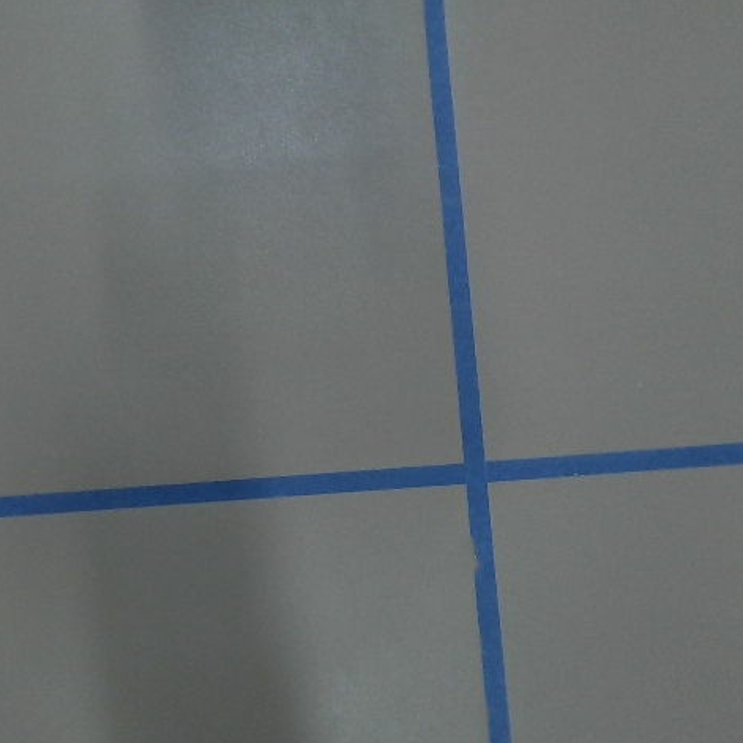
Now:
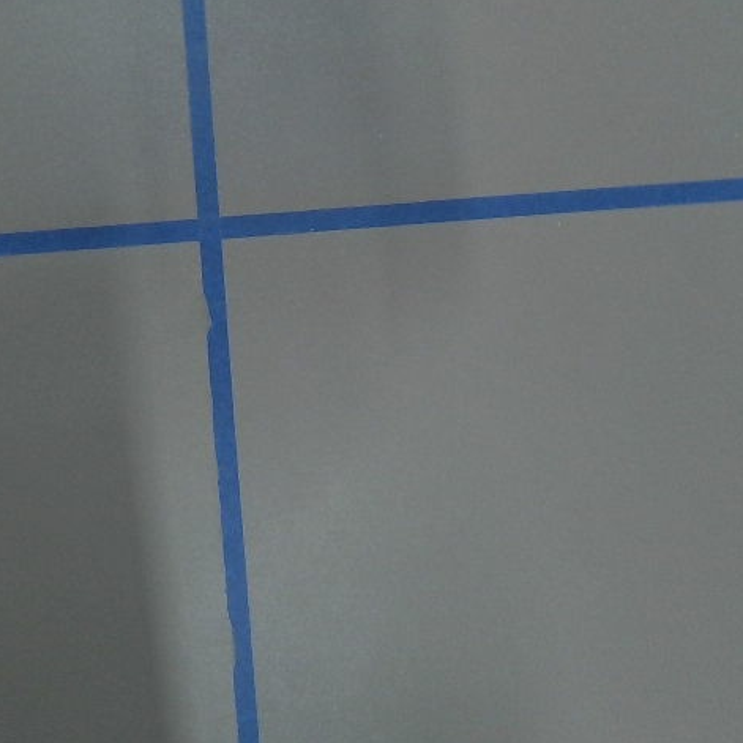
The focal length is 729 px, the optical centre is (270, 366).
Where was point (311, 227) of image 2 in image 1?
[574, 471]
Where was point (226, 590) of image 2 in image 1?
out of view
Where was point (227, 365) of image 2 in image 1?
[495, 605]
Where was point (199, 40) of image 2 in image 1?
[462, 299]
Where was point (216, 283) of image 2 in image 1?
[483, 524]
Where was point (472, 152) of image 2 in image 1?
[728, 398]
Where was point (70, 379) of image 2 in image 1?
[340, 618]
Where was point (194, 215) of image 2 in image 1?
[460, 460]
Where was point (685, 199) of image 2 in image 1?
out of view
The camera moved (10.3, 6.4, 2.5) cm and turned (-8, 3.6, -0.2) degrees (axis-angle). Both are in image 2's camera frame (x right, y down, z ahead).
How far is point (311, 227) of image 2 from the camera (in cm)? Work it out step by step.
In image 1: (574, 471)
Lens distortion: small
Without the rotation = (574, 471) rotated by (8, -3.6, 0.2) degrees = (519, 368)
Parallax in x = 519 − 311 = 208 px
Pixels from centre = 519 − 270 = 249 px
Depth = (focal length × move right − pixels from centre × move ahead) / parallax = (729 × 10.3 − 249 × 2.5) / 208 = (7508.7 − 622.5) / 208 = 6886.2 / 208 = 33.1 cm
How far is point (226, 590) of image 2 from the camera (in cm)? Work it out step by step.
In image 1: out of view, so can't triangulate
Estimated depth ≈ 34.4 cm
